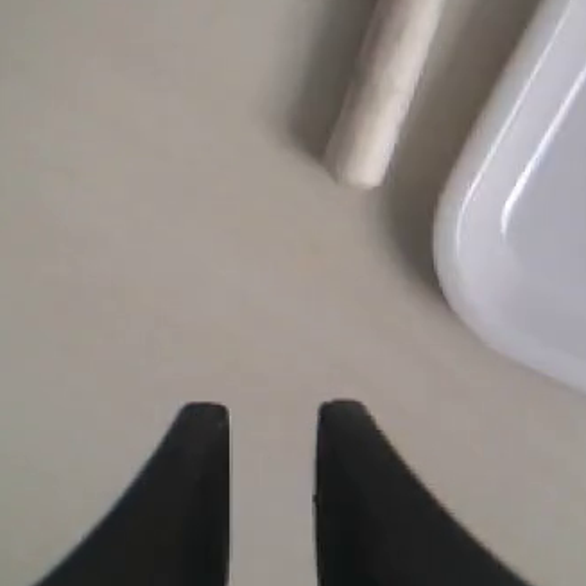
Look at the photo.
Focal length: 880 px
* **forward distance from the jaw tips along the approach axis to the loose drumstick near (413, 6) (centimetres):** 10.6
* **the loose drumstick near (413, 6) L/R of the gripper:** right
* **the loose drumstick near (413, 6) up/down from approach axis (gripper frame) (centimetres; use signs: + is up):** 4.9
